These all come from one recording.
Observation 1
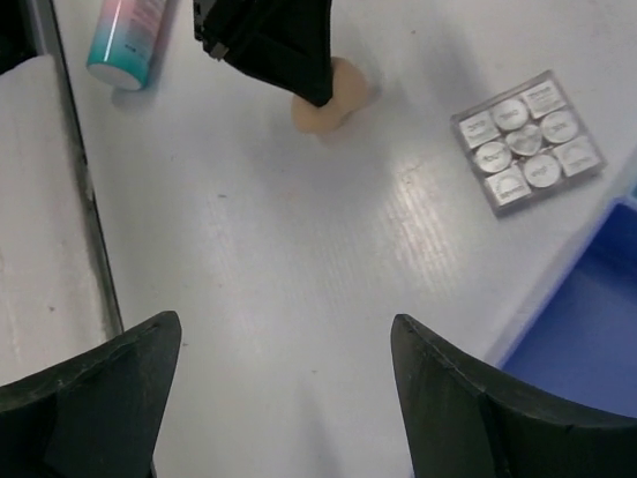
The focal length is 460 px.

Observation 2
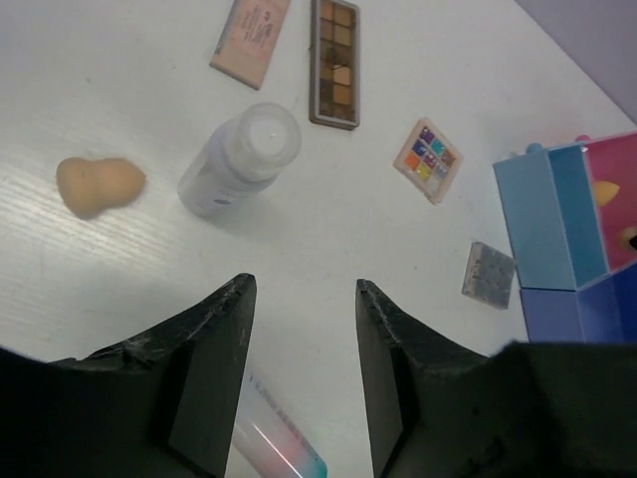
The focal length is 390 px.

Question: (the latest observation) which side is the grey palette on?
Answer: right

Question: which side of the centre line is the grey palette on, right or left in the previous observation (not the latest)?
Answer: right

